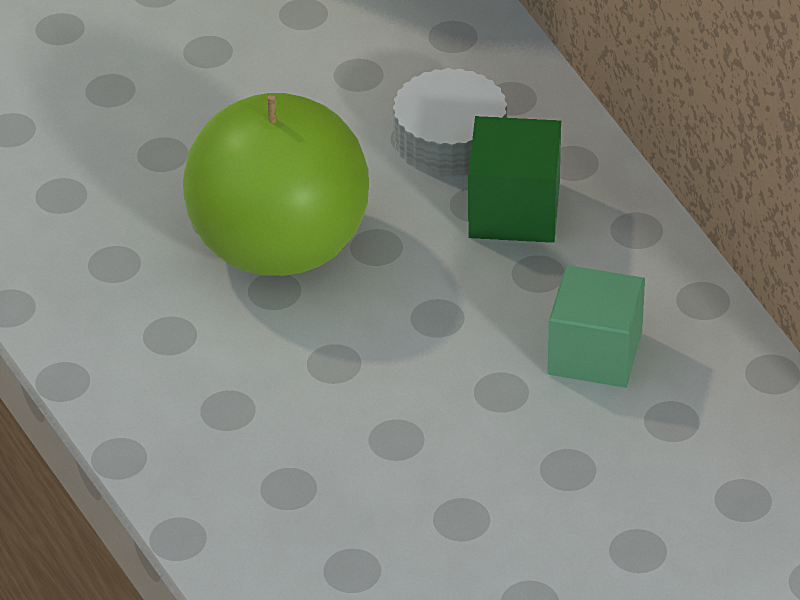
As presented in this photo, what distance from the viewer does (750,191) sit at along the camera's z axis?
1.07 metres

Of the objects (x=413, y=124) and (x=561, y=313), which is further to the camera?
(x=413, y=124)

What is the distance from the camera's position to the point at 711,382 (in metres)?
1.07

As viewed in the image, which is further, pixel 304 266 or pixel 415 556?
pixel 304 266

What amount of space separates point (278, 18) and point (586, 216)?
15.1 centimetres

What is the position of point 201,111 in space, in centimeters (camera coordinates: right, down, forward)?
(-7.0, -6.6, 116.6)

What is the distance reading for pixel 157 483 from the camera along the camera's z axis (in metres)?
1.04

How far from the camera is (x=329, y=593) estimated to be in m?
1.01

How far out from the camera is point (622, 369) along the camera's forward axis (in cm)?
106.3

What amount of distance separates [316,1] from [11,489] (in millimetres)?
818

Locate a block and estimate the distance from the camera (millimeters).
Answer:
[595, 326], 1053 millimeters

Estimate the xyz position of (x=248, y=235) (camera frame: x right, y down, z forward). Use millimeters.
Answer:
(-49, -21, 1074)

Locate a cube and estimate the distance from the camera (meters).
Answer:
(514,179), 1.098 meters

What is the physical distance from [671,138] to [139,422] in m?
0.21

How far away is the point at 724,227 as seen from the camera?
1.10m

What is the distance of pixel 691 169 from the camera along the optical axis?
3.648 ft

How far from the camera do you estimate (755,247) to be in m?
1.08

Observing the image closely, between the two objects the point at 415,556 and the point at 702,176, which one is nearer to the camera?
the point at 415,556

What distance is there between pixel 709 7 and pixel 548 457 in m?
0.15
